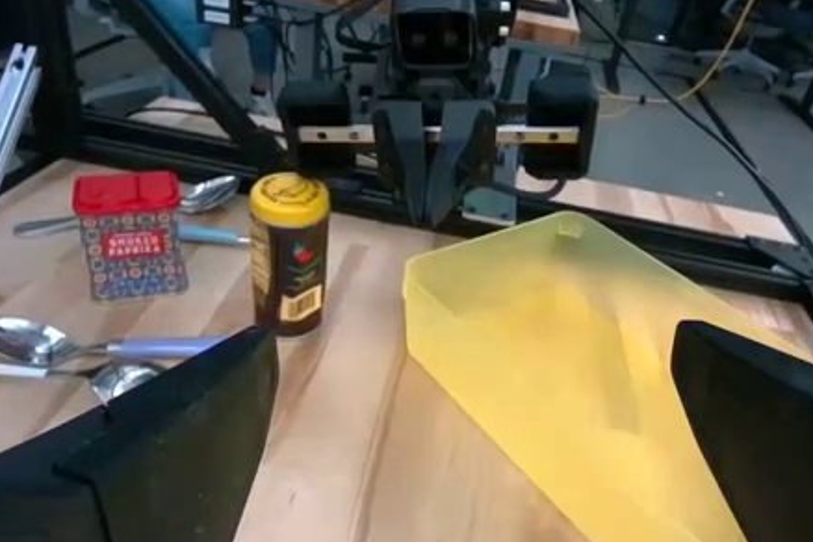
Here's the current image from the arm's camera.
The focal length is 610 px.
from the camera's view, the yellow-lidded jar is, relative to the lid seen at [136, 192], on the right.
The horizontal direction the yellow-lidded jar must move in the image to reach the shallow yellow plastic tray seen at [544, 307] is right.
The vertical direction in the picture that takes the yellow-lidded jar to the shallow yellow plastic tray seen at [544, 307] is down.
